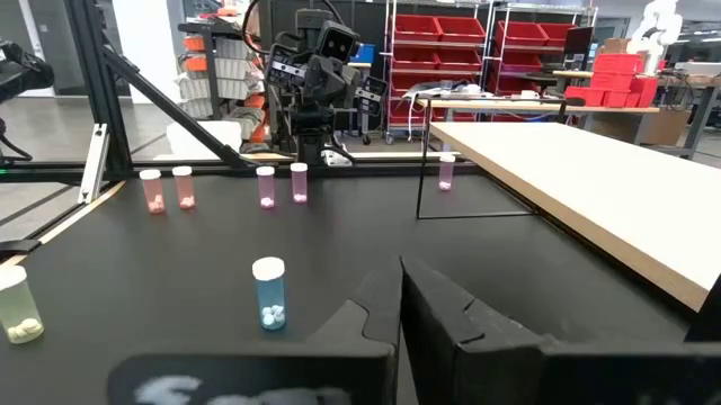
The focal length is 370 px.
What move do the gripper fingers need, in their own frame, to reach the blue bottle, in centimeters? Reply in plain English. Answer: 9.1 cm to the left, 12.6 cm down and 17.0 cm forward in the gripper frame.
